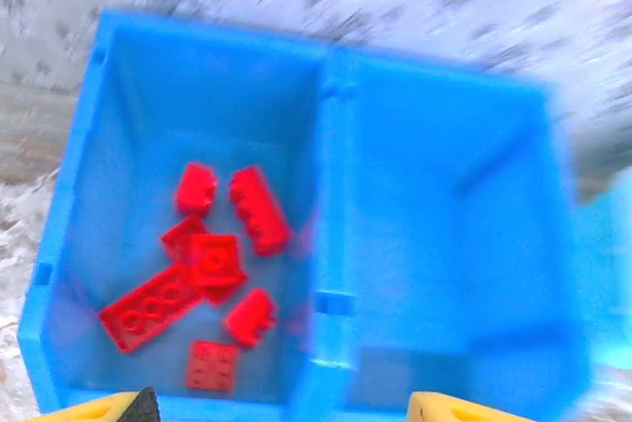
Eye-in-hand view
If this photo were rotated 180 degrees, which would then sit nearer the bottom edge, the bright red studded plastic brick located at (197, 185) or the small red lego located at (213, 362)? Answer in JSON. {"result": "the bright red studded plastic brick"}
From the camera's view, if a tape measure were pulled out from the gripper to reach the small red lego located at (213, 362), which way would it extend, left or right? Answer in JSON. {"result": "left"}
